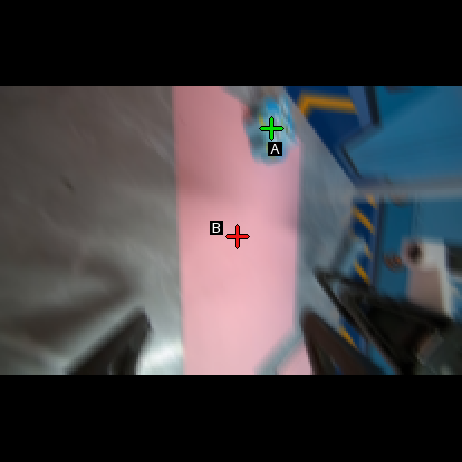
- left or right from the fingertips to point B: right
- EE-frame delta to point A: right by 1.8 inches / up by 3.9 inches / forward by 5.0 inches
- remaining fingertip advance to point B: 3.3 inches
